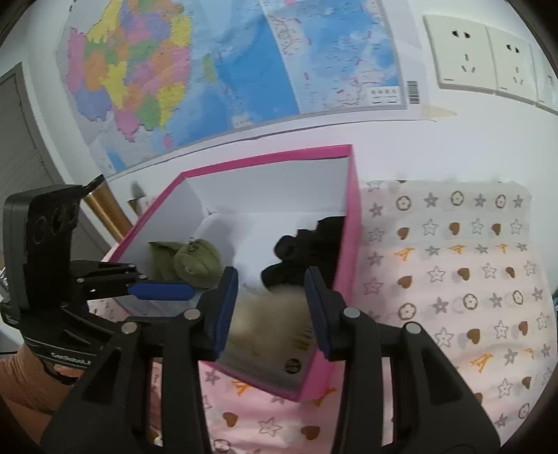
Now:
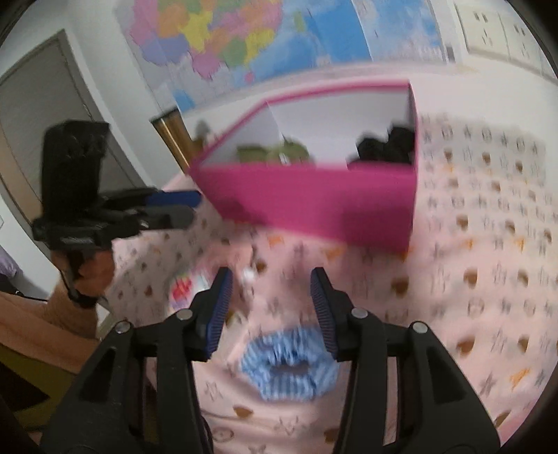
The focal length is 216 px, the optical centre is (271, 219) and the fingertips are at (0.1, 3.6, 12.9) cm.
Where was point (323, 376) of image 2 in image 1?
out of view
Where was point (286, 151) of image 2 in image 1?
[192, 258]
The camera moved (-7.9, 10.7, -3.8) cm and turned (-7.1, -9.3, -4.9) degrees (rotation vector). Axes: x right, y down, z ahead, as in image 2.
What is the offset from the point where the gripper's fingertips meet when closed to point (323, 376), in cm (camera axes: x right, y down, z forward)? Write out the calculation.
In image 1: out of view, so can't triangulate
Estimated depth ≈ 12.5 cm
Right of the camera ≈ 3.8 cm
Down from the camera ≈ 11.6 cm
From the fingertips = (right, down, depth) - fingertips = (3.8, 11.6, 12.5) - (0.1, 3.6, 12.9) = (3.7, 8.0, -0.4) cm
Between the fingers? no
